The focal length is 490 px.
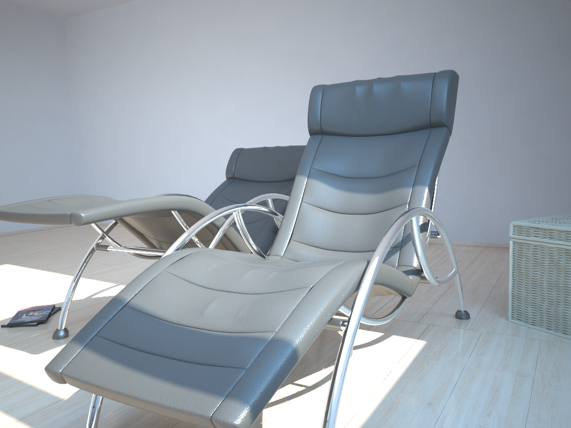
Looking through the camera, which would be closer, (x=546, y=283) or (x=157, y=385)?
(x=157, y=385)

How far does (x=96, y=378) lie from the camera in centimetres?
119

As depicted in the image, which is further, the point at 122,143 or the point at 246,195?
the point at 122,143

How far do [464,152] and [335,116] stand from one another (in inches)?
95.6

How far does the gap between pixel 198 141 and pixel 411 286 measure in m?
4.63

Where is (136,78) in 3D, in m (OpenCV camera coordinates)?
(-1.94, -1.77, 6.46)

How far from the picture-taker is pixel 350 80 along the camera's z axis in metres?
4.99

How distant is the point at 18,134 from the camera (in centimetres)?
647

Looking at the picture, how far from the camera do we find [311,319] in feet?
3.89

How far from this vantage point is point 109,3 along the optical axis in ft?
21.0

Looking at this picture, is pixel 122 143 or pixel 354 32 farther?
pixel 122 143

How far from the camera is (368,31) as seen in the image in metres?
4.85

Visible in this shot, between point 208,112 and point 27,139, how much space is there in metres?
2.61

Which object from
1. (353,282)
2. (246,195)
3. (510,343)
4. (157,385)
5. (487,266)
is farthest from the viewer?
(487,266)

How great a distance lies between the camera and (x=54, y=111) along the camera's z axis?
6.91m

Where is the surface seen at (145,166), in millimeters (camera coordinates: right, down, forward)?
(-1860, -632, 6560)

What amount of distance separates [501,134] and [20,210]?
3848mm

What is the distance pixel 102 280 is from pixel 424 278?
2.51 m

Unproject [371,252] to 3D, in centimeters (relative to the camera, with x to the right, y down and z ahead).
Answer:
(36, 16, 209)

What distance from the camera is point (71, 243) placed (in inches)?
218

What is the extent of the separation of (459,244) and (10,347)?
147 inches

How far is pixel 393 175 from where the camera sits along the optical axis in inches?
88.2

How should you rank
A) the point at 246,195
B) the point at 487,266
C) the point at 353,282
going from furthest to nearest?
the point at 487,266, the point at 246,195, the point at 353,282
